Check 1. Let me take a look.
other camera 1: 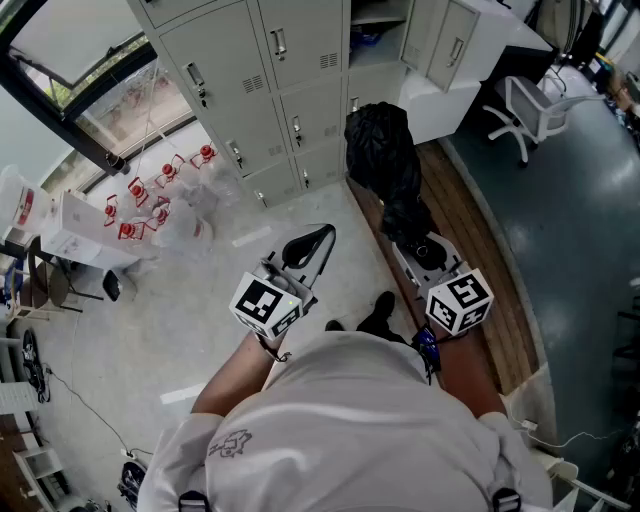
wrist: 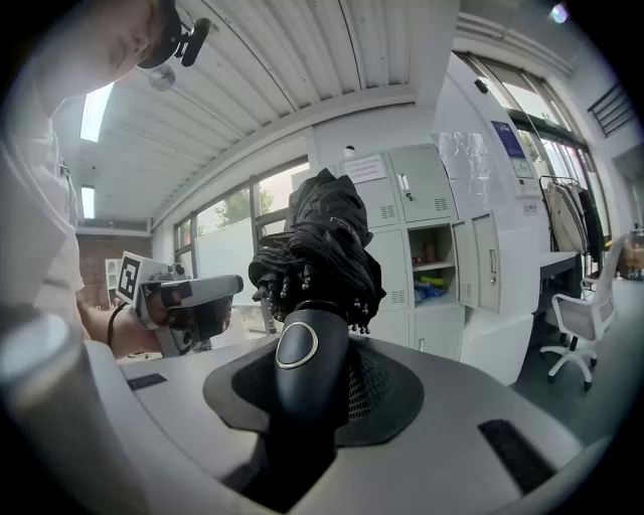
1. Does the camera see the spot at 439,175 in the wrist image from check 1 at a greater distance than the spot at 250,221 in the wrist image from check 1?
No.
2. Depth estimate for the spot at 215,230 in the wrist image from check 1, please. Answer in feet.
Approximately 7.3 ft.
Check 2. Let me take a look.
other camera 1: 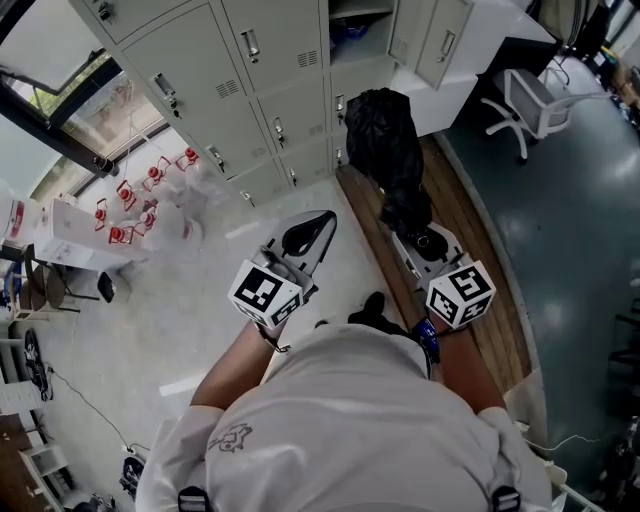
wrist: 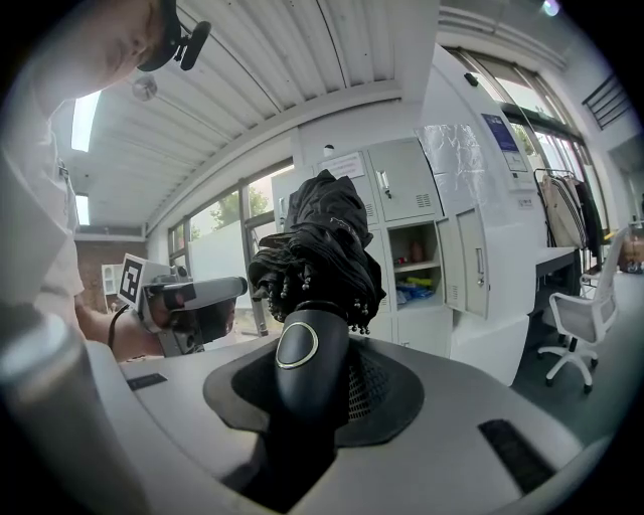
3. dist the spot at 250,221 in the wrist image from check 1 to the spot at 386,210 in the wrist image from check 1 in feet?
Around 5.9 ft, point to point.
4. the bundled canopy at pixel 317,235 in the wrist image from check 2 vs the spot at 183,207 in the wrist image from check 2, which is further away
My answer is the spot at 183,207 in the wrist image from check 2.
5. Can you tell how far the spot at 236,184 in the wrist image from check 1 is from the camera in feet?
The camera is 6.6 ft from the spot at 236,184 in the wrist image from check 1.
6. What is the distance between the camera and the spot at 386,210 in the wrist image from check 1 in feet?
Roughly 2.5 ft from the viewpoint.
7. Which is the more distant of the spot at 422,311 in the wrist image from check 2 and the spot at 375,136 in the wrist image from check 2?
Probably the spot at 375,136 in the wrist image from check 2.
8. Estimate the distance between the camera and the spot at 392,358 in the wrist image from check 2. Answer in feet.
The camera is 0.2 ft from the spot at 392,358 in the wrist image from check 2.
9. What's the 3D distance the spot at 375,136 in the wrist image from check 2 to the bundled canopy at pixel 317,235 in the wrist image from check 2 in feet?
Roughly 5.1 ft in a straight line.
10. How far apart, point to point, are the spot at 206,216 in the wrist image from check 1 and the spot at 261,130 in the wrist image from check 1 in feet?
Roughly 6.0 ft in a straight line.
